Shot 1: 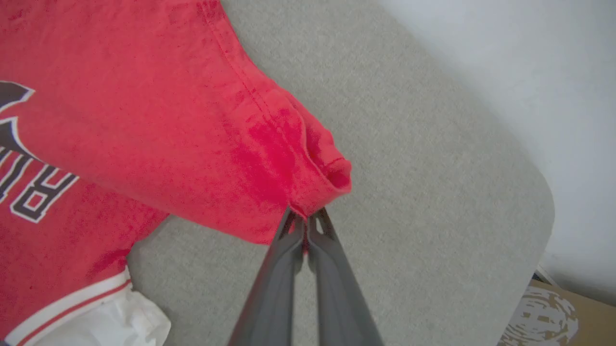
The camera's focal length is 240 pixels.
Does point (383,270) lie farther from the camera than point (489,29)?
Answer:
No
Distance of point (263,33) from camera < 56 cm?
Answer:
Yes
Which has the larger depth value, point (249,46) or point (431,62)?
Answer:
point (431,62)
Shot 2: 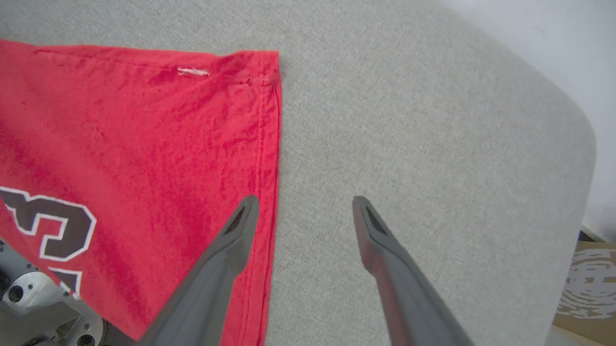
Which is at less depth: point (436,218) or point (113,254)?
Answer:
The closer one is point (113,254).
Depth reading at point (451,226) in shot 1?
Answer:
Around 26.4 cm.
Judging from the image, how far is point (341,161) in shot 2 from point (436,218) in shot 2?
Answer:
Around 10.6 cm, point to point.
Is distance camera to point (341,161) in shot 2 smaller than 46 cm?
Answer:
Yes
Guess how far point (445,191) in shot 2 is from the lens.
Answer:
Approximately 23.0 cm.
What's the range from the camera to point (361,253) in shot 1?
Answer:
The depth is 23.5 cm.
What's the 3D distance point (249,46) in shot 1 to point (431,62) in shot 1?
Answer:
I get 21.5 cm.
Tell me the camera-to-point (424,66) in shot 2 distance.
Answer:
25.2 cm from the camera.
